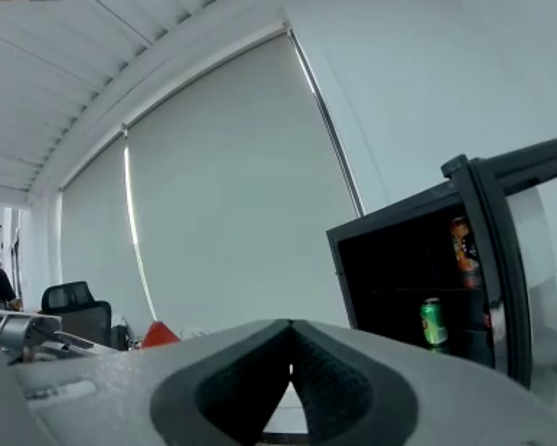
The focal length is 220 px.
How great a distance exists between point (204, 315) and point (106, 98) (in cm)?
210.1

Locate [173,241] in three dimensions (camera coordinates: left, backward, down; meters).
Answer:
(0.734, -1.462, 0.137)

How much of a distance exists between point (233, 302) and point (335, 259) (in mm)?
948

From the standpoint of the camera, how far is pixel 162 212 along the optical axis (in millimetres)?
1517

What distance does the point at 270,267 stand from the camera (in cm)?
120.7

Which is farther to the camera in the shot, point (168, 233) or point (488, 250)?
point (168, 233)

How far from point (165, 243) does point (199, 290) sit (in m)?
0.441

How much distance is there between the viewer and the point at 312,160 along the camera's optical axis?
1.155m

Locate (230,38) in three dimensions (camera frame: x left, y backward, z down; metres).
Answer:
(0.382, -1.302, -1.371)

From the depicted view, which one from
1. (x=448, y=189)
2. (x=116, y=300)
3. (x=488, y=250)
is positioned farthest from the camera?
(x=116, y=300)

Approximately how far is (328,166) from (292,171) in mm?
203

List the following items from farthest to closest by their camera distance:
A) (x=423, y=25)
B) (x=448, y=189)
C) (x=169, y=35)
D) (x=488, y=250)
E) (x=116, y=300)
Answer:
(x=116, y=300) → (x=169, y=35) → (x=423, y=25) → (x=448, y=189) → (x=488, y=250)

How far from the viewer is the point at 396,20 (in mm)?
832

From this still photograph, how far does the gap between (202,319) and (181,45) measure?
6.570 ft

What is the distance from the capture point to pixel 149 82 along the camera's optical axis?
148.8cm

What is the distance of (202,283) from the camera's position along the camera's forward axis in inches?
53.57

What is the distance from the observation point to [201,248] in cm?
137.4

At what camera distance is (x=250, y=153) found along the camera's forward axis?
1.287 m

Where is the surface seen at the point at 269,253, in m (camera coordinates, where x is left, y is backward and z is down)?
(0.053, -1.213, 0.170)

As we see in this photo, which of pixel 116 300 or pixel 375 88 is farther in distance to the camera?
pixel 116 300

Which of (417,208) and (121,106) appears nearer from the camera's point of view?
(417,208)

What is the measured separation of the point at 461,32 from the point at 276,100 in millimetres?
1177

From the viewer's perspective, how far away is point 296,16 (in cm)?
103.9
